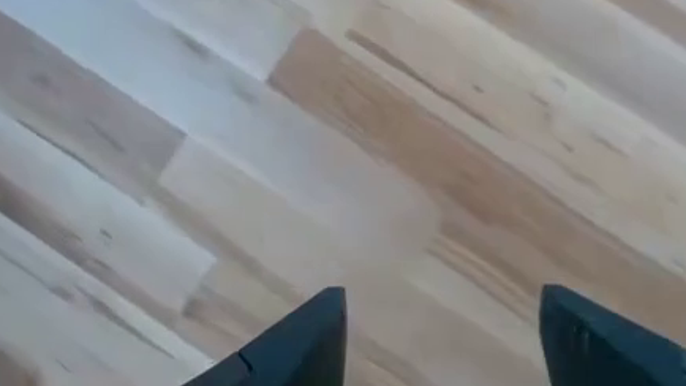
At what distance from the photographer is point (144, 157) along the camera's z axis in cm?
28.4

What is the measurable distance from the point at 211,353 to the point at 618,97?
24.8 centimetres

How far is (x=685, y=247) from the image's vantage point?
0.241m

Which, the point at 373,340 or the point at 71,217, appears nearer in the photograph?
the point at 373,340

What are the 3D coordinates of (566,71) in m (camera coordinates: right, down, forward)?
(0.117, -0.063, 0.259)

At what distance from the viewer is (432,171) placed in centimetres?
26.2

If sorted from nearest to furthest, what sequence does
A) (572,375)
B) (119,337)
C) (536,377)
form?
(572,375) → (536,377) → (119,337)

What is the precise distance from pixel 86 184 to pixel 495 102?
219mm

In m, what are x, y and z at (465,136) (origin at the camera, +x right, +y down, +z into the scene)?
(0.064, -0.029, 0.262)

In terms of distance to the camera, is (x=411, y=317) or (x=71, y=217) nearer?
(x=411, y=317)

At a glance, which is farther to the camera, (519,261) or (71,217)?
(71,217)

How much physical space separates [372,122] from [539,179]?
0.091m

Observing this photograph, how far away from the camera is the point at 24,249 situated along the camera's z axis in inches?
11.27

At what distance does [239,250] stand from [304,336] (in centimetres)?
19.6

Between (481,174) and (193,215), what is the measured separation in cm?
15.1

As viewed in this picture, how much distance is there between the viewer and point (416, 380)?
0.251 meters

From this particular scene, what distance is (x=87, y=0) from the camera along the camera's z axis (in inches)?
11.75

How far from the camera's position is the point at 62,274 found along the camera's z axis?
28.2 cm

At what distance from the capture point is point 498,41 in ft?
0.872

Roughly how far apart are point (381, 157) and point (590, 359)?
195 mm

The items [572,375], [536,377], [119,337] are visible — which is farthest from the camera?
[119,337]

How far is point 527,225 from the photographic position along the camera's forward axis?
253 mm

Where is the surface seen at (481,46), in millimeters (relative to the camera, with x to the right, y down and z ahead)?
(73, -77, 267)
